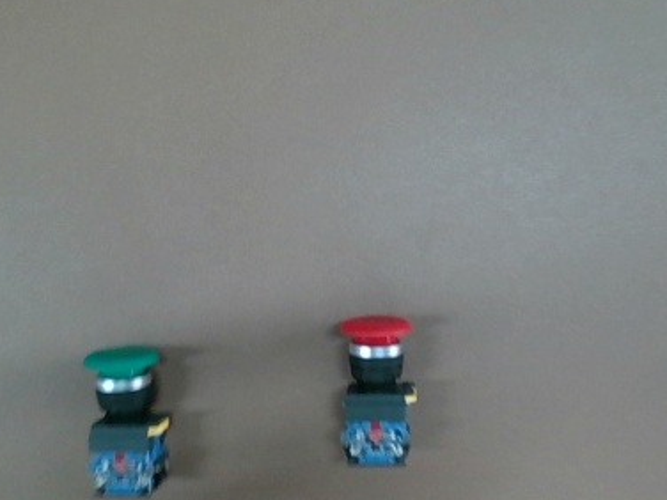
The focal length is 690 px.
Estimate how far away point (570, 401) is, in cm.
39.3
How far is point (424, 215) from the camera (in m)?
0.378
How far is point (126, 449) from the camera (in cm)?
37.1
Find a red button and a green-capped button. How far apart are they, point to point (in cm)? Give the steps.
Red button: pixel (375, 330), depth ≈ 36.1 cm
Green-capped button: pixel (119, 362), depth ≈ 36.5 cm
Difference across the image ≈ 13.7 cm
Depth difference = 36.5 - 36.1 = 0.4 cm
Straight-line distance = sqrt(difference across the image^2 + depth difference^2) = sqrt(13.7^2 + 0.4^2) = 13.7 cm
